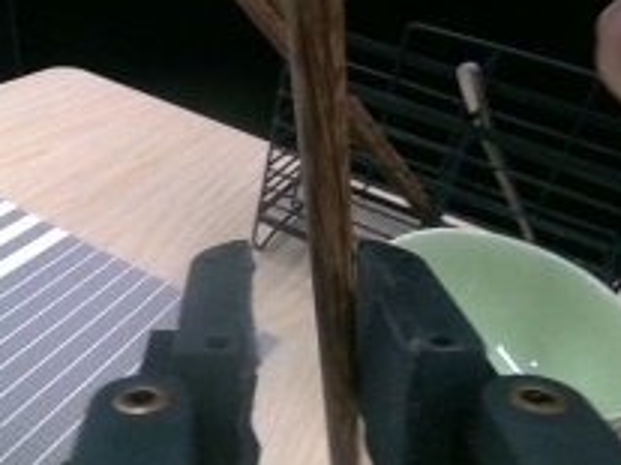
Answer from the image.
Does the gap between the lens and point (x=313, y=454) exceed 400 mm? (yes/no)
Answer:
no
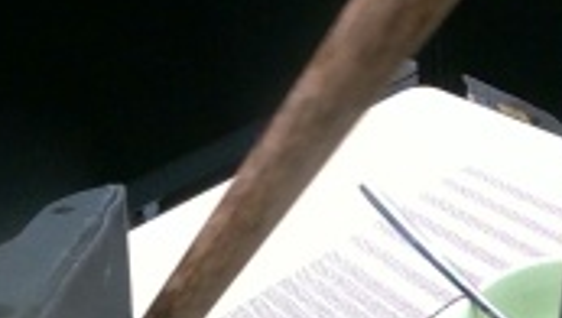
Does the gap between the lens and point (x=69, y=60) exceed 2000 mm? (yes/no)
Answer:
no
